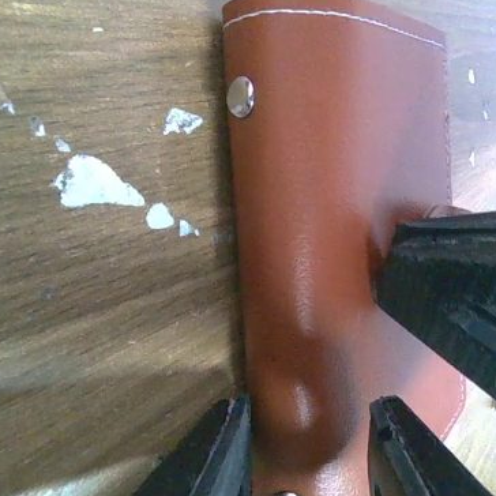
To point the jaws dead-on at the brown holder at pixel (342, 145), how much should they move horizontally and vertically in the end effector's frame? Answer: Right: 0.2 inches, then up: 1.8 inches.
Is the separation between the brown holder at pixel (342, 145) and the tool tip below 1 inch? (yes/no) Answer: No.
